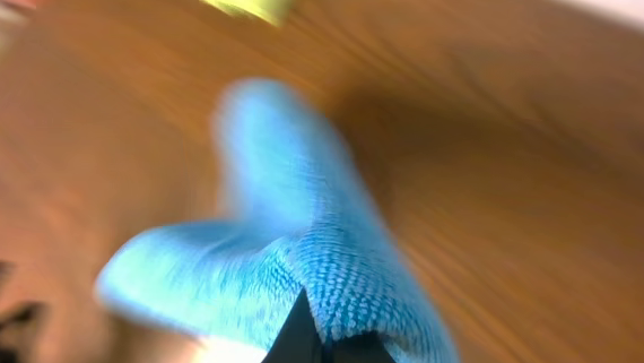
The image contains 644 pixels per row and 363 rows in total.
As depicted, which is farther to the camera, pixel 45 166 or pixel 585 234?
pixel 45 166

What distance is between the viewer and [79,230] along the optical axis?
513 mm

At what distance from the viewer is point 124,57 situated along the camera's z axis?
559 mm

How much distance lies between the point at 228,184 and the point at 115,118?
0.227 metres

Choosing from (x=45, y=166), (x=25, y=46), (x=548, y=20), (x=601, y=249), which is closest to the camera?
(x=601, y=249)

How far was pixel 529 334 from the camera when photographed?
333 millimetres

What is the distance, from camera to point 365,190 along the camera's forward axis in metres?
0.405

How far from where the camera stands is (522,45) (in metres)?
0.387

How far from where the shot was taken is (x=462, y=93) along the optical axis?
1.300ft

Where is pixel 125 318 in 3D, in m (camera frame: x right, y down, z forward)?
(-0.246, 0.172, 0.461)

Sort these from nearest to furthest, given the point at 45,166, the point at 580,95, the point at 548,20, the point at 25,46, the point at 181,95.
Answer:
the point at 580,95 → the point at 548,20 → the point at 181,95 → the point at 45,166 → the point at 25,46

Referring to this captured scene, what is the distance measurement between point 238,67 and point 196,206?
0.193 m

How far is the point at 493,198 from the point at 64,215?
56.7 centimetres

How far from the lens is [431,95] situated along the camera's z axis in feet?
1.331

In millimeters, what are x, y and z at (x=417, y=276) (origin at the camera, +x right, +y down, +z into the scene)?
(96, 96, 371)

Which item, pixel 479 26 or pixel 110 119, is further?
pixel 110 119

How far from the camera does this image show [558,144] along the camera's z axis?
358mm

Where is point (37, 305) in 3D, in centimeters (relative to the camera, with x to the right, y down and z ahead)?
(-39.3, 17.2, 50.6)

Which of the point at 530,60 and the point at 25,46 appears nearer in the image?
the point at 530,60

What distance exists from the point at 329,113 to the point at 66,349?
1.502 ft

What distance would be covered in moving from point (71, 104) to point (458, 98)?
0.571 meters

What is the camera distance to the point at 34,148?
0.575 meters

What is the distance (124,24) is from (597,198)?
672mm
